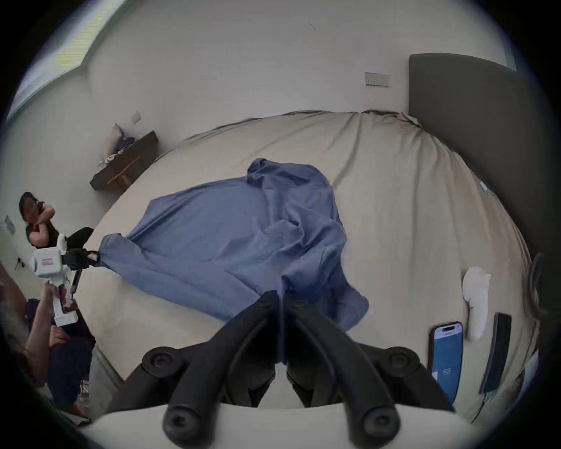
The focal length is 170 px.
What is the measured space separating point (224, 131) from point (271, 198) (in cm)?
95.6

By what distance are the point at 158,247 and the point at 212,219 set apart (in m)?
0.168

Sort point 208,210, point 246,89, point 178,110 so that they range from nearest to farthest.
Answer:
point 208,210, point 246,89, point 178,110

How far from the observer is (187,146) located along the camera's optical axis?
103.3 cm

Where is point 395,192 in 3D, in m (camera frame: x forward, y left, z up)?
(0.333, -0.275, 0.078)

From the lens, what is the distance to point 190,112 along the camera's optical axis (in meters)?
1.081

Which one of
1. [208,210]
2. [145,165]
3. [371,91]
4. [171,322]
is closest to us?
[171,322]

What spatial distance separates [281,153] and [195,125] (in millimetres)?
1172

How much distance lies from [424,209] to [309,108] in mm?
1080

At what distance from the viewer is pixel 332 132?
0.642 metres

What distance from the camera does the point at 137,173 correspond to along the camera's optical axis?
4.026 ft

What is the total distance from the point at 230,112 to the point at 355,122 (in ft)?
3.070

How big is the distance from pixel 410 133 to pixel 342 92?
0.567 m

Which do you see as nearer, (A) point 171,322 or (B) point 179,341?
(B) point 179,341

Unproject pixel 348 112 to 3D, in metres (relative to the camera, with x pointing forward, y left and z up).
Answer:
(0.907, -0.462, 0.763)

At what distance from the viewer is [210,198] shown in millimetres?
447

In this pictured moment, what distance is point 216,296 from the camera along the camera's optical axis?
241mm

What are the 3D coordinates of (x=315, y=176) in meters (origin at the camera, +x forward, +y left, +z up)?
(0.405, -0.090, 0.122)

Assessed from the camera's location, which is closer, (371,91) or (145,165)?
(371,91)

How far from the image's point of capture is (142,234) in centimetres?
38.6

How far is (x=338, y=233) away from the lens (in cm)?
28.0

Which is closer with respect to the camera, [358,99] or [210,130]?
[358,99]

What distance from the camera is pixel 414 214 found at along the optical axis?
11.02 inches
